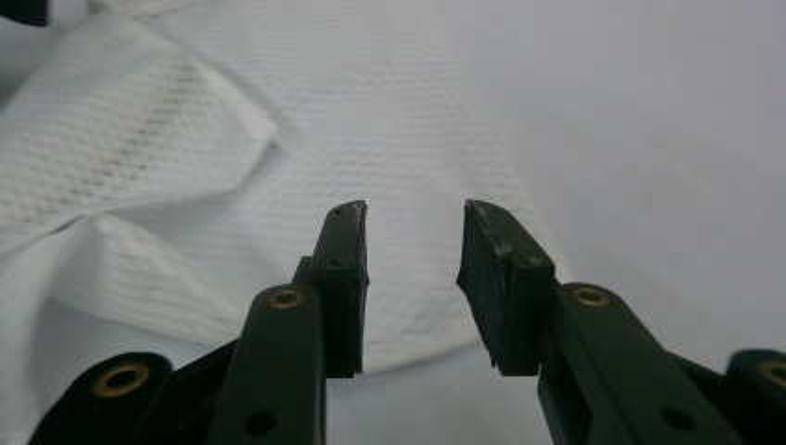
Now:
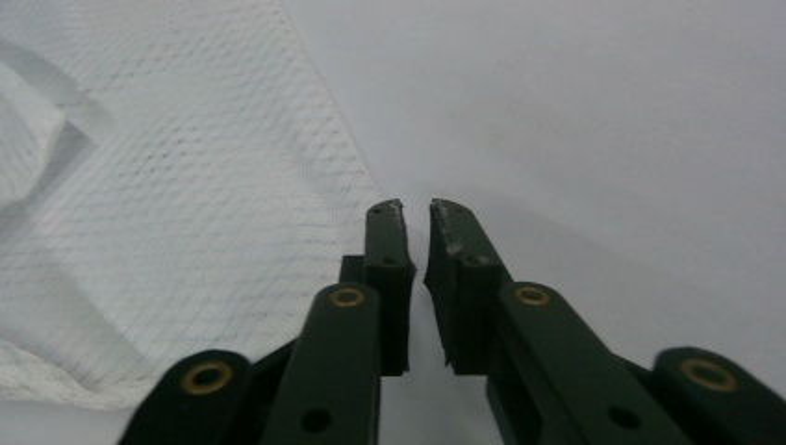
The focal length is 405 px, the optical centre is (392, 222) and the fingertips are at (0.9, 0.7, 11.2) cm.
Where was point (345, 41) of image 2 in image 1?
[512, 101]
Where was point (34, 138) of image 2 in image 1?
[251, 142]
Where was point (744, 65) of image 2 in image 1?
out of view
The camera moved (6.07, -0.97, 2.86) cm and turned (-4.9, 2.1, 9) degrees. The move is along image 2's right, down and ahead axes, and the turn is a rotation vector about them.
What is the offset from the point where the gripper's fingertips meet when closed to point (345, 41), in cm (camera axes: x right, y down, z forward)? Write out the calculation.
In image 1: (512, 101)
Lens distortion: small
Corrected for the turn = (512, 101) rotated by (4.9, -2.1, -9) degrees = (476, 47)
Disparity in x = 476 − 345 = 131 px
Pixels from centre = 476 − 392 = 84 px
Depth = (focal length × move right − pixels from centre × move ahead) / disparity = (405 × 6.07 − 84 × 2.86) / 131 = (2458.35 − 240.24) / 131 = 2218.11 / 131 = 16.9 cm
Right of the camera = (x − centre x) × depth / focal length = (345 − 392) × 16.9 / 405 = -2.0 cm
Down from the camera = (y − centre y) × depth / focal length = (41 − 222) × 16.9 / 405 = -7.6 cm
Offset = (right, down, depth) − fingertips = (-2.0, -7.6, 16.9) − (0.9, 0.7, 11.2) = (-2.9, -8.3, 5.7) cm
If I closed now, would that point be between the fingertips? no
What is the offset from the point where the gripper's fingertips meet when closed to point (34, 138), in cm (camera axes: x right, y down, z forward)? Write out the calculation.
In image 1: (251, 142)
Lens distortion: small
Corrected for the turn = (251, 142) rotated by (4.9, -2.1, -9) degrees = (217, 129)
Disparity in x = 217 − 34 = 183 px
Pixels from centre = 217 − 392 = -175 px
Depth = (focal length × move right − pixels from centre × move ahead) / disparity = (405 × 6.07 − (-175) × 2.86) / 183 = (2458.35 − (-500.5)) / 183 = 2958.85 / 183 = 16.2 cm
Right of the camera ≈ -14.5 cm
Down from the camera ≈ -3.4 cm
Offset = (right, down, depth) − fingertips = (-14.5, -3.4, 16.2) − (0.9, 0.7, 11.2) = (-15.4, -4.1, 5.0) cm
If I closed now, would that point be between the fingertips? no
